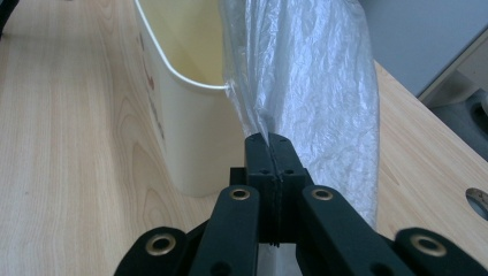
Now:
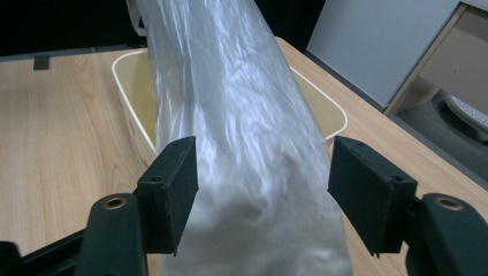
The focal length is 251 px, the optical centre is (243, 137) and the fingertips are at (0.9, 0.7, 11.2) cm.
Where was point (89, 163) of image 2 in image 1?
[100, 91]
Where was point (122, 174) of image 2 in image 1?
[131, 105]
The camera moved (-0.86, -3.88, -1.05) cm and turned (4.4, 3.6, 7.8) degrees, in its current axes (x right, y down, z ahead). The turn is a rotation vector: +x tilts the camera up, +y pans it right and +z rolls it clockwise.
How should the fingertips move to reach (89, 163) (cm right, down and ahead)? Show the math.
Same point in image 1: (100, 91)
Lens distortion: small
Without the rotation = (100, 91) rotated by (-4.4, -3.6, -7.8) degrees = (76, 131)
Shift in y = 131 - 163 = -32 px
Pixels from centre = 131 - 137 = -6 px
Depth = (focal length * move down - pixels from centre * move ahead) / shift = (251 * (-3.88) - (-6) * (-1.05)) / (-32) = (-973.88 - 6.3) / (-32) = -980.18 / (-32) = 30.6 cm
Right of the camera ≈ -19.0 cm
Down from the camera ≈ 3.2 cm
Offset = (right, down, depth) - fingertips = (-19.0, 3.2, 30.6) - (0.9, 0.7, 11.2) = (-19.9, 2.5, 19.4) cm
Would closing now pinch that exact spot? no
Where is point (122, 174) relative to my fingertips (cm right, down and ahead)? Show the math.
Same point in image 1: (131, 105)
Lens distortion: small
Without the rotation = (131, 105) rotated by (-4.4, -3.6, -7.8) degrees = (110, 141)
Shift in y = 141 - 174 = -33 px
Pixels from centre = 141 - 137 = 4 px
Depth = (focal length * move down - pixels from centre * move ahead) / shift = (251 * (-3.88) - 4 * (-1.05)) / (-33) = (-973.88 - (-4.2)) / (-33) = -969.68 / (-33) = 29.4 cm
Right of the camera = (x - centre x) * depth / focal length = (122 - 243) * 29.4 / 251 = -14.2 cm
Down from the camera = (y - centre y) * depth / focal length = (174 - 137) * 29.4 / 251 = 4.3 cm
Offset = (right, down, depth) - fingertips = (-14.2, 4.3, 29.4) - (0.9, 0.7, 11.2) = (-15.1, 3.6, 18.2) cm
Would closing now pinch that exact spot? no
